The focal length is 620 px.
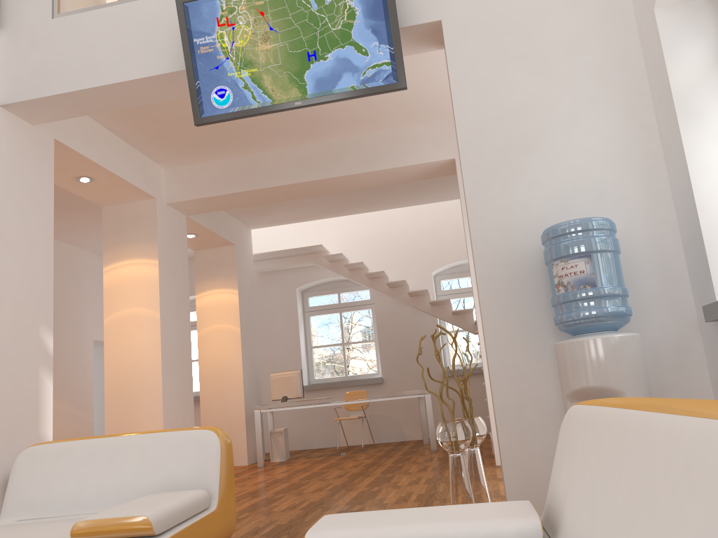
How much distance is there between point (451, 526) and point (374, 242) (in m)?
9.06

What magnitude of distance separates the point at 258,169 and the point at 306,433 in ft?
16.4

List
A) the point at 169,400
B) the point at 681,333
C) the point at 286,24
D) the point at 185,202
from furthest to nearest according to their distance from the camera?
the point at 185,202
the point at 169,400
the point at 286,24
the point at 681,333

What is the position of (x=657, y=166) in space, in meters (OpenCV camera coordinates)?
(1.68, -0.58, 3.50)

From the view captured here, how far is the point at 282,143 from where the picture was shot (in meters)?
6.49

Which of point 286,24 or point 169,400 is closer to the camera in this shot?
point 286,24

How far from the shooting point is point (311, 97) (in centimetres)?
390

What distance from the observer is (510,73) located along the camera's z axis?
3.76m

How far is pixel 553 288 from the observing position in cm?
320

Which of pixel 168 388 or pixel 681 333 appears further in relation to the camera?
pixel 168 388

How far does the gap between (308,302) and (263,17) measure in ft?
23.5

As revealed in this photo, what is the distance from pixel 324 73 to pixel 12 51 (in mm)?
2392

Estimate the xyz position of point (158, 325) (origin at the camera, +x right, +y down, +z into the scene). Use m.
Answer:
(-2.04, 0.57, 6.32)

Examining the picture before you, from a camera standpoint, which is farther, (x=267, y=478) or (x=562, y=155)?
(x=267, y=478)

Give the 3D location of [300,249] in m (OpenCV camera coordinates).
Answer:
(-0.89, -0.30, 9.43)

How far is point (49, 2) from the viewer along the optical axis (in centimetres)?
451

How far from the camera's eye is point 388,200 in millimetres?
8742

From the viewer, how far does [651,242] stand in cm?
343

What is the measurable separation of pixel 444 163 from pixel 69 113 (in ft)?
11.5

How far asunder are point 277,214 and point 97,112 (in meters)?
4.32

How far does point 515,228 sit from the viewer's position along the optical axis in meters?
3.59

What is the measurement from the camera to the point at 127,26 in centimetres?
435

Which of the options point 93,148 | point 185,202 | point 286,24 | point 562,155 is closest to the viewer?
point 562,155
